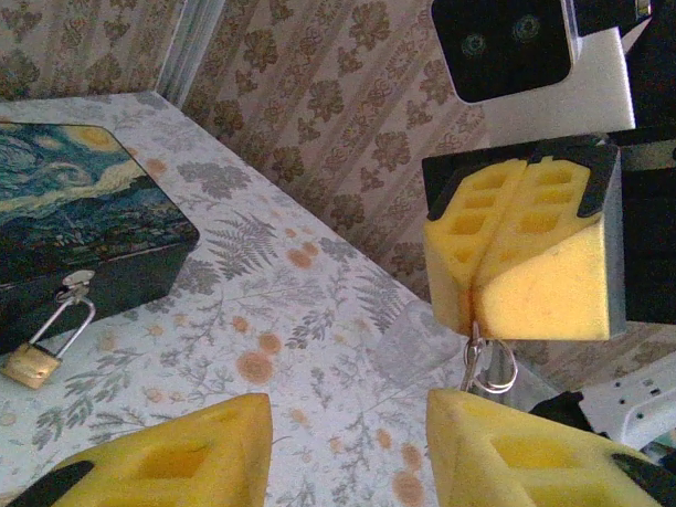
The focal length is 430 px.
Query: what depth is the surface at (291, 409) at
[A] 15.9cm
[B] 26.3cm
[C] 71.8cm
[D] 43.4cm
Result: D
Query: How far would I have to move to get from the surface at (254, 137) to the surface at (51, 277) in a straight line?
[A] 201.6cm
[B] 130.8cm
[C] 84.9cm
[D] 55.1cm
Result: D
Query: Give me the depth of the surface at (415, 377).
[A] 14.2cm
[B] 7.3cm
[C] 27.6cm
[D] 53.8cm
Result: D
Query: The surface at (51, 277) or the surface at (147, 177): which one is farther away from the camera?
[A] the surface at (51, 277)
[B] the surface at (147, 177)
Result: B
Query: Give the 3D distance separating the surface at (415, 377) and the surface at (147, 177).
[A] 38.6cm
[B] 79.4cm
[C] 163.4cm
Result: A
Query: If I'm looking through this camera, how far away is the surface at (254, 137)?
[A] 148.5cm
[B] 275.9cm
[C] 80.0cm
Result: C
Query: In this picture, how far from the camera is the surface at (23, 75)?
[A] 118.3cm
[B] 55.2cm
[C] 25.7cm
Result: B
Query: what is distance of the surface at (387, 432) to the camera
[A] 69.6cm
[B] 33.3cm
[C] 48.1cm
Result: C
